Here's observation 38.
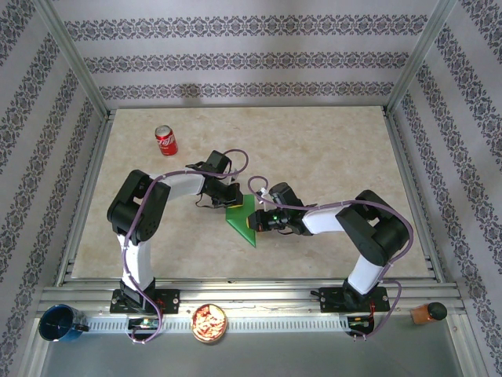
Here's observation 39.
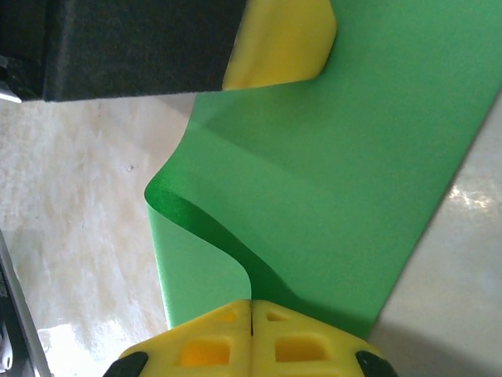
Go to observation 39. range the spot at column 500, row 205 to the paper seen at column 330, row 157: 0.040 m
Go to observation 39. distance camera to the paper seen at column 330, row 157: 0.091 m
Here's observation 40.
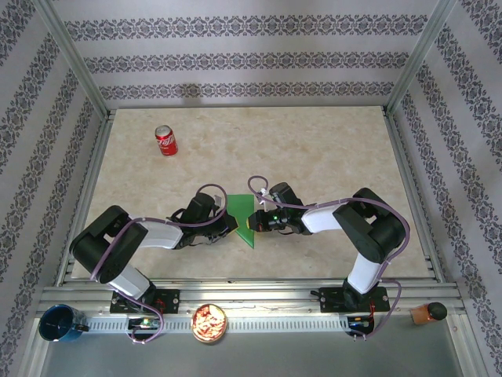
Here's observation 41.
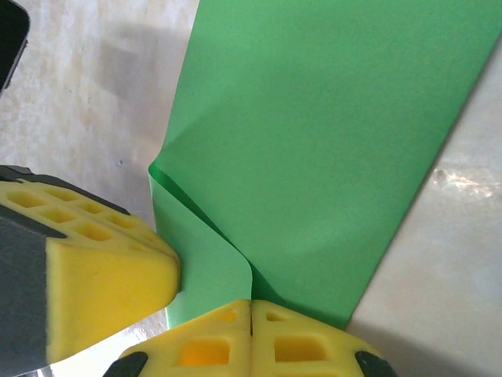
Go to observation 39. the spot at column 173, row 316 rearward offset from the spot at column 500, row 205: 0.065 m
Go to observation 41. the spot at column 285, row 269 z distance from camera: 0.092 m
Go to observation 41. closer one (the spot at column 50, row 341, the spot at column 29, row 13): The spot at column 50, row 341
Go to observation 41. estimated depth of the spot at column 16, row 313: 0.084 m
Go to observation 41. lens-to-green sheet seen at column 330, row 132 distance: 0.083 m
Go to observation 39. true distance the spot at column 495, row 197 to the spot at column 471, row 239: 0.010 m
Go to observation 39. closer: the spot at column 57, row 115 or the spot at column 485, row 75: The spot at column 485, row 75
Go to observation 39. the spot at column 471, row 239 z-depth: 0.069 m
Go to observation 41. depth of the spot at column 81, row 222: 0.102 m
